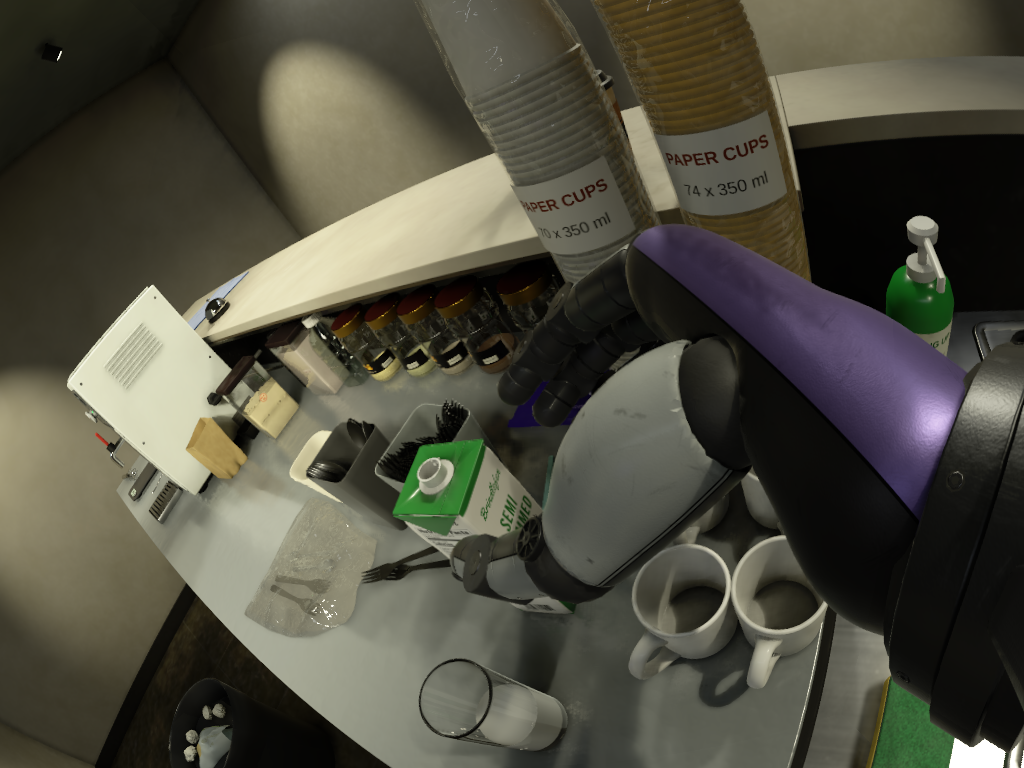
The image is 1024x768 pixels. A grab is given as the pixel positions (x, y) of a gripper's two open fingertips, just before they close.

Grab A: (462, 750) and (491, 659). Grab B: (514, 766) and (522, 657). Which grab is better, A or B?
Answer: A

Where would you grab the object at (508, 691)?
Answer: [[457, 752], [492, 656]]

